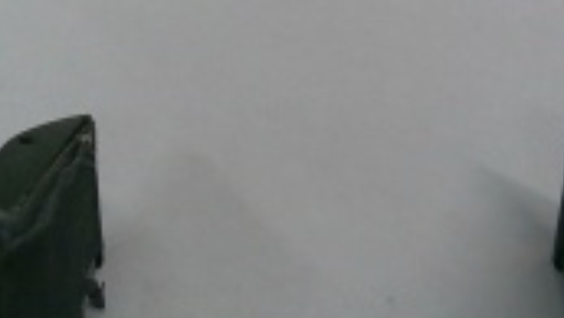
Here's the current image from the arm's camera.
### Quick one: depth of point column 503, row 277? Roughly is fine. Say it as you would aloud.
one hundred six millimetres

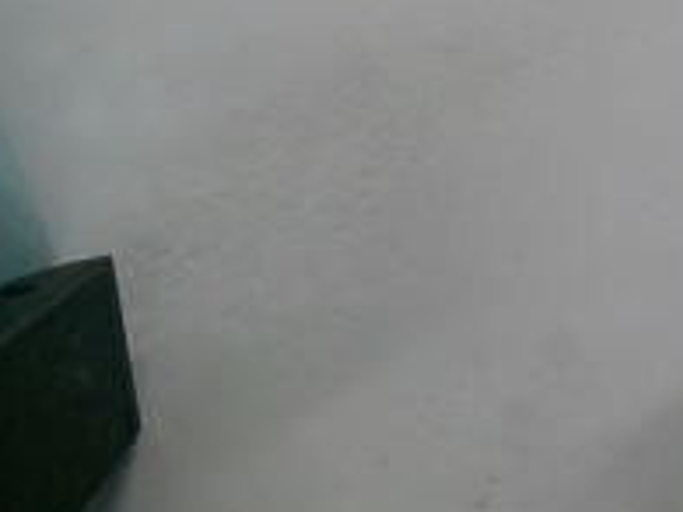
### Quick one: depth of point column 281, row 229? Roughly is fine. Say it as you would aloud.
one hundred eleven millimetres

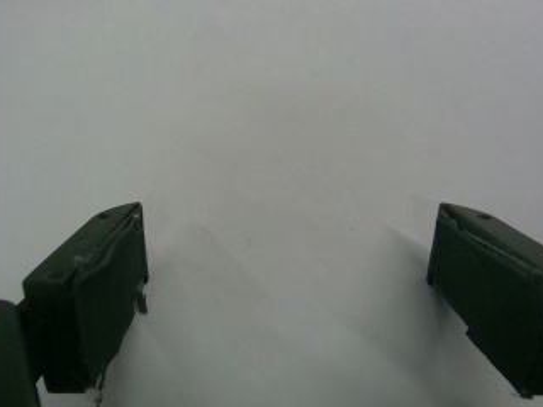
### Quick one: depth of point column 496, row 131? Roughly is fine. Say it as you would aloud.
one hundred thirty-three millimetres

